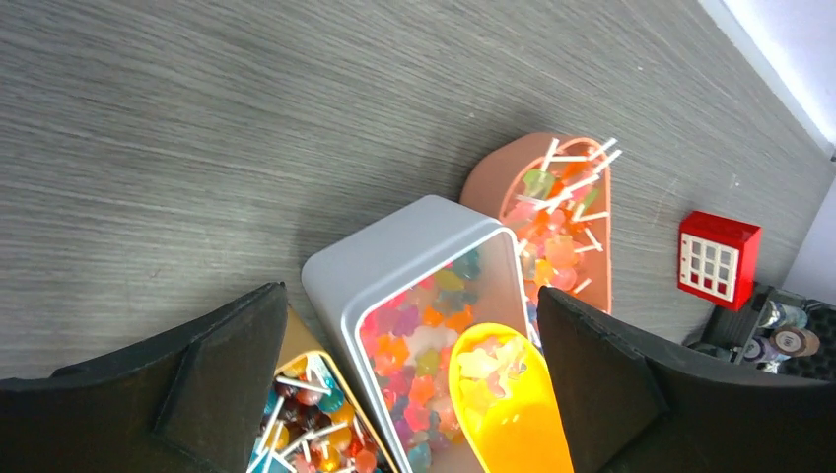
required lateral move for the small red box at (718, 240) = right
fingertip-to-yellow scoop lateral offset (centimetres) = 5.4 right
